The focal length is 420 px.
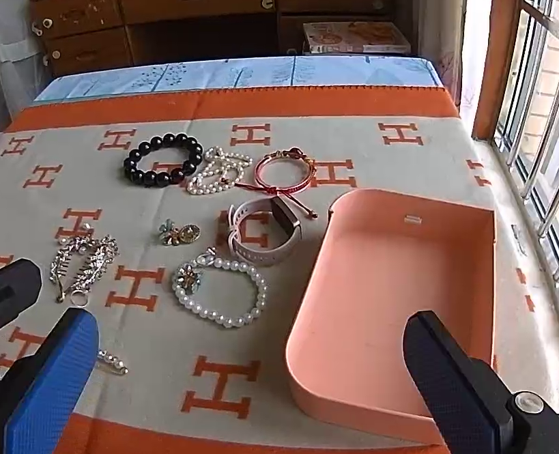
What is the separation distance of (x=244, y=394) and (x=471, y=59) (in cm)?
75.1

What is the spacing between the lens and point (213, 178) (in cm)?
43.5

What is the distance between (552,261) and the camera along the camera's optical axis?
72.8 cm

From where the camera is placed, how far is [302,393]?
23.4cm

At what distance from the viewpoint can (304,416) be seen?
26.0cm

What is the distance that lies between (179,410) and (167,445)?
0.090ft

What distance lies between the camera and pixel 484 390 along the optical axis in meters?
0.078

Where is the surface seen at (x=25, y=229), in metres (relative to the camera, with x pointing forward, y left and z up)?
(0.399, 0.277, -0.006)

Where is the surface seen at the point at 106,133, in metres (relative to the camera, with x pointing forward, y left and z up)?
(0.516, 0.230, 0.124)

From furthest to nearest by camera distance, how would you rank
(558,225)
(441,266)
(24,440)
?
(558,225) → (441,266) → (24,440)

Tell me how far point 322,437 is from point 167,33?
131.2 centimetres

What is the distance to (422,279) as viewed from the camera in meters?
0.321

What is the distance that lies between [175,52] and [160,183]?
1038mm

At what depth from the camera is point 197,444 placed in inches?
9.76

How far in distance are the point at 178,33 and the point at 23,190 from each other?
0.982m

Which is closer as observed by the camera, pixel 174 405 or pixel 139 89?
pixel 174 405

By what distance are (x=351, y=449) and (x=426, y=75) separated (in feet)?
1.743

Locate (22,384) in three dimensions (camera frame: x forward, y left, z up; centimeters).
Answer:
(7.5, 5.6, -3.6)

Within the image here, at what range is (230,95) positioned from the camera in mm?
558

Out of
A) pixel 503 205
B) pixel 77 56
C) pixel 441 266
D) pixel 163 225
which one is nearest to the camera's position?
pixel 441 266

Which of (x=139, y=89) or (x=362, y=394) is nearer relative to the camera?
(x=362, y=394)

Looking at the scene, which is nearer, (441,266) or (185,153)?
(441,266)

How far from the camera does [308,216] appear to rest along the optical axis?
38.9cm
